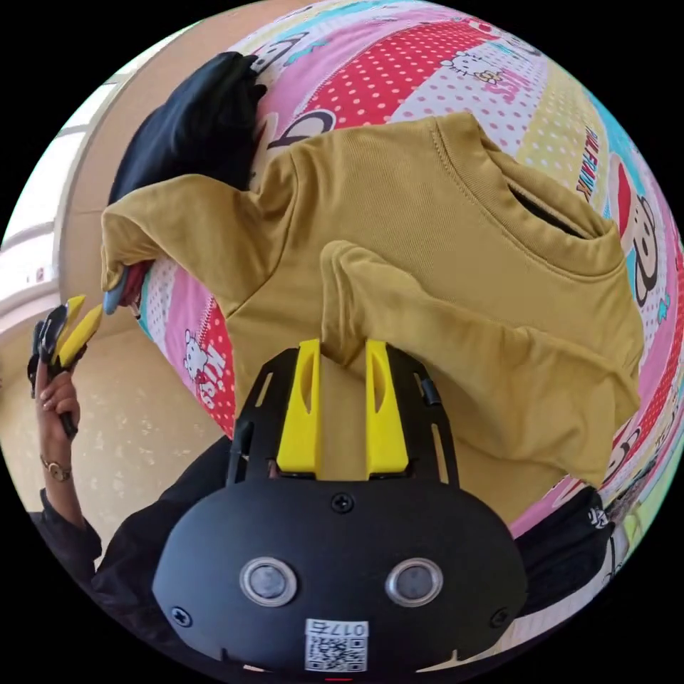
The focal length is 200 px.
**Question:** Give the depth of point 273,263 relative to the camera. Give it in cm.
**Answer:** It's about 14.7 centimeters away.

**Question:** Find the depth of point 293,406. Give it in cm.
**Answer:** About 7.8 centimeters.

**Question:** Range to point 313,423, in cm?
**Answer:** It's 7.2 centimeters away.

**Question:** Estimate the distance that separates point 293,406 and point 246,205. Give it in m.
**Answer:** It comes to 0.171 meters.

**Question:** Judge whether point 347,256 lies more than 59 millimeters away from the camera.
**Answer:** Yes

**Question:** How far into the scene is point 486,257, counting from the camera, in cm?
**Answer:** I'd say 8.6 centimeters.

